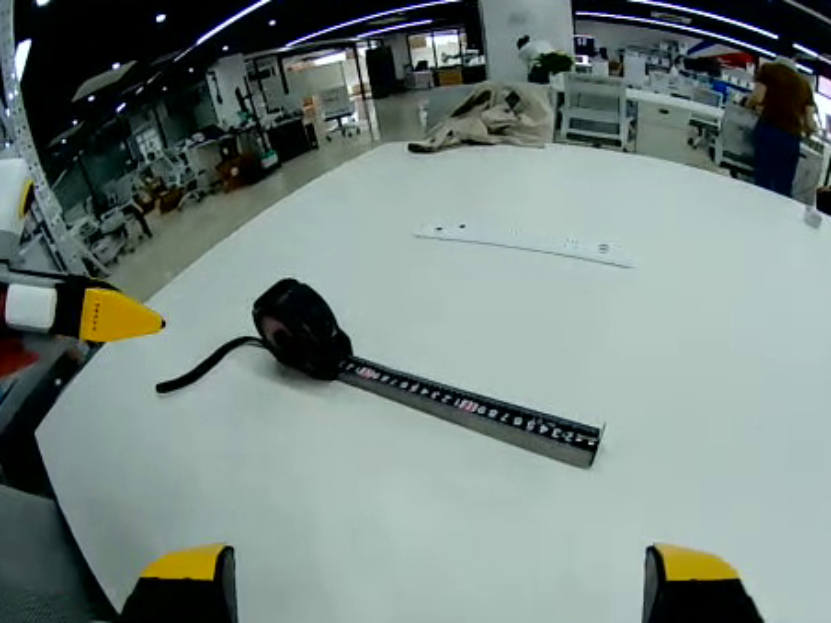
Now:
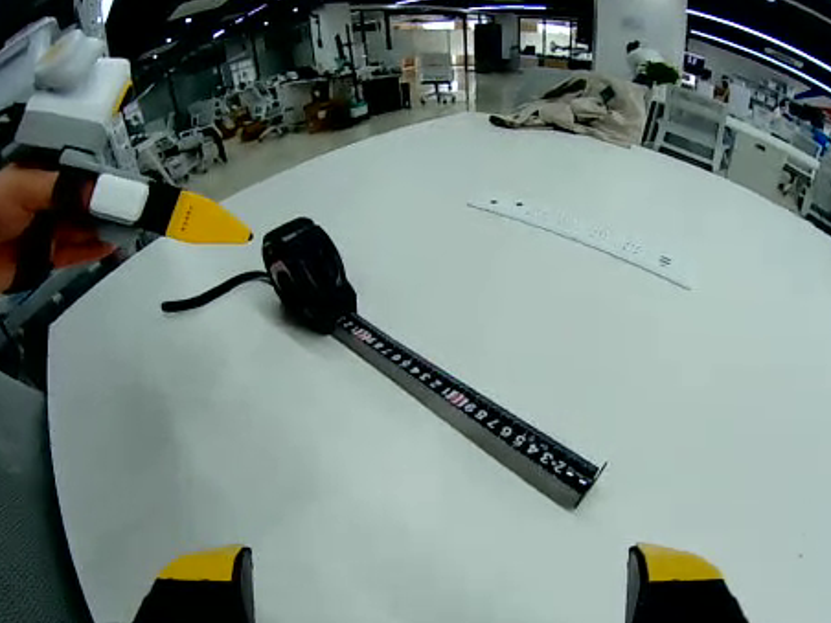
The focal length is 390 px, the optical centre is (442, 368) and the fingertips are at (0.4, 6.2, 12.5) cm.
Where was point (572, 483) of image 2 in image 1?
[583, 446]
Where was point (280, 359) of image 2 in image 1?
[293, 412]
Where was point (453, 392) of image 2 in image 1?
[463, 401]
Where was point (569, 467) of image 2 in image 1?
[576, 435]
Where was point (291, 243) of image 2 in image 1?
[284, 304]
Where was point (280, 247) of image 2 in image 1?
[273, 309]
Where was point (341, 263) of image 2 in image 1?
[331, 313]
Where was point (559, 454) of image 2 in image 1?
[566, 427]
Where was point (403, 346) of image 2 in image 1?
[407, 373]
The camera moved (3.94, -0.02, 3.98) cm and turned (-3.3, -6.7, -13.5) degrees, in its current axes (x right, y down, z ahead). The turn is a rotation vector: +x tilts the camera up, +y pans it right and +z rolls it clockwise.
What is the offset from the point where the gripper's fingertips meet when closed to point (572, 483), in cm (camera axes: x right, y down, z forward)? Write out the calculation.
Same point in image 1: (583, 446)
Lens distortion: small
Corrected for the turn = (583, 446) rotated by (3.3, 6.7, 13.5) degrees = (614, 463)
Parallax in x = 614 - 572 = 42 px
Pixels from centre = 614 - 442 = 172 px
Depth = (focal length × move right - pixels from centre × move ahead) / parallax = (390 × 3.94 - 172 × 3.98) / 42 = (1536.6 - 684.56) / 42 = 852.04 / 42 = 20.3 cm
Right of the camera ≈ 7.3 cm
Down from the camera ≈ 6.4 cm
Offset = (right, down, depth) - fingertips = (7.3, 6.4, 20.3) - (0.4, 6.2, 12.5) = (6.9, 0.2, 7.8) cm
Between the fingers? no
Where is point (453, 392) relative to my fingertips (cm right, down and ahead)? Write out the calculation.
Same point in image 1: (463, 401)
Lens distortion: small
Corrected for the turn = (463, 401) rotated by (3.3, 6.7, 13.5) degrees = (503, 388)
Parallax in x = 503 - 453 = 50 px
Pixels from centre = 503 - 442 = 61 px
Depth = (focal length × move right - pixels from centre × move ahead) / parallax = (390 × 3.94 - 61 × 3.98) / 50 = (1536.6 - 242.78) / 50 = 1293.82 / 50 = 25.9 cm
Right of the camera = (x - centre x) × depth / focal length = (453 - 442) × 25.9 / 390 = 0.7 cm
Down from the camera = (y - centre y) × depth / focal length = (392 - 368) × 25.9 / 390 = 1.6 cm
Offset = (right, down, depth) - fingertips = (0.7, 1.6, 25.9) - (0.4, 6.2, 12.5) = (0.3, -4.6, 13.4) cm
Between the fingers? no
